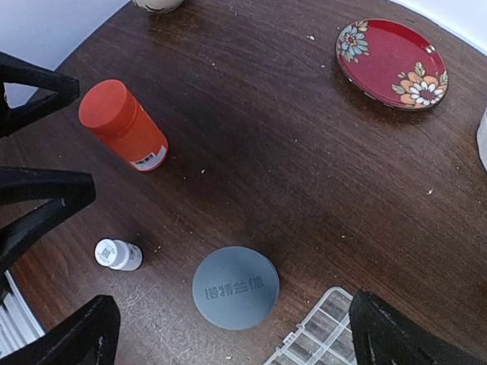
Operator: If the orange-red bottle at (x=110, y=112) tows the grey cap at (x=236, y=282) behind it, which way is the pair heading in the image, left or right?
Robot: left
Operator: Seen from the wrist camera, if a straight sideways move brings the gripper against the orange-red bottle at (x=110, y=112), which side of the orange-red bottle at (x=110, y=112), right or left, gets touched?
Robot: right
